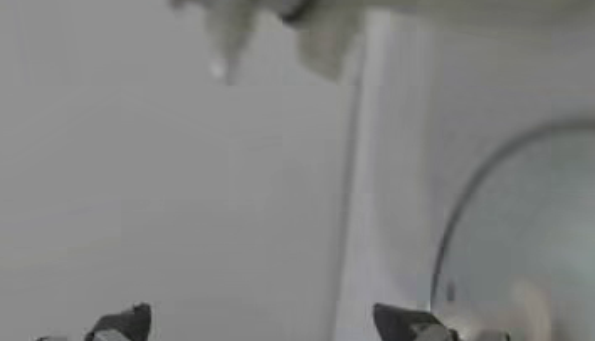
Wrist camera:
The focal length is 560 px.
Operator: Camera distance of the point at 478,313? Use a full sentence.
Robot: From the lens, the point at 478,313 is about 39.7cm away.
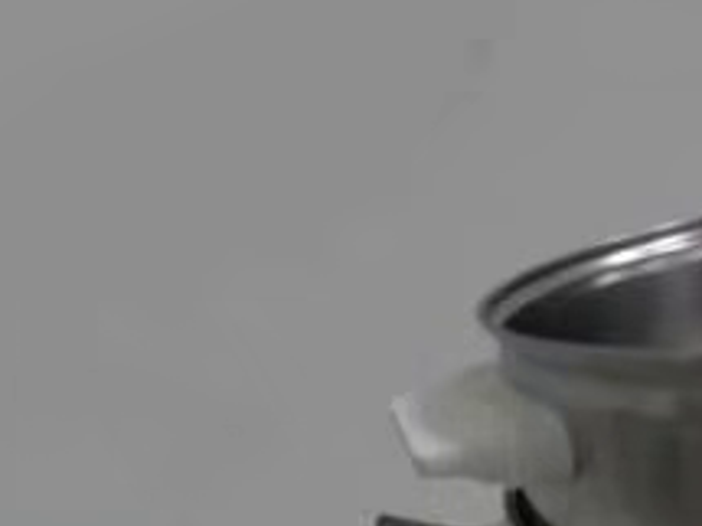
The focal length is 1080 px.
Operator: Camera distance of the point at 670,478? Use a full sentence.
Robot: From the lens, the point at 670,478 is about 30.9cm away.
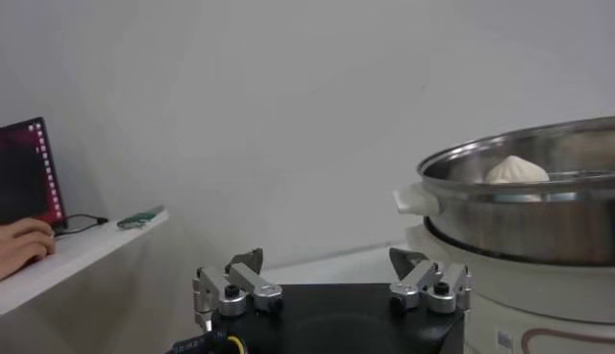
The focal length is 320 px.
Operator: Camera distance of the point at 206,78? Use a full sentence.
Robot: From the lens, the point at 206,78 is about 69.3cm away.
